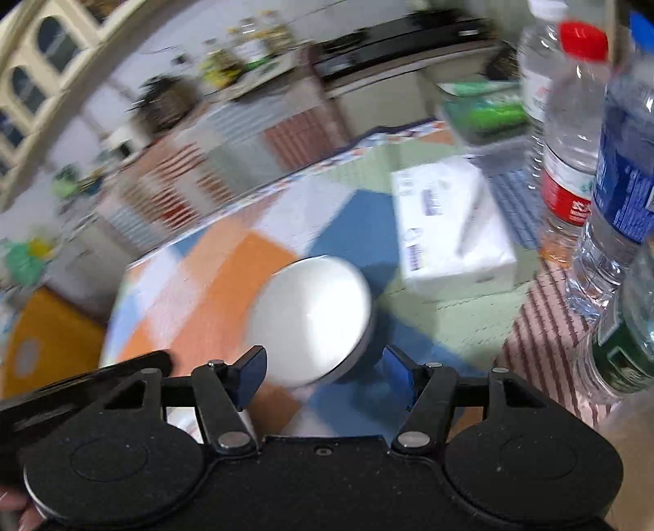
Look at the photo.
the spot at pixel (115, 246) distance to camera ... 150.5 centimetres.
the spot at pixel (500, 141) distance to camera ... 24.3 centimetres.
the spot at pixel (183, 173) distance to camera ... 119.1 centimetres.
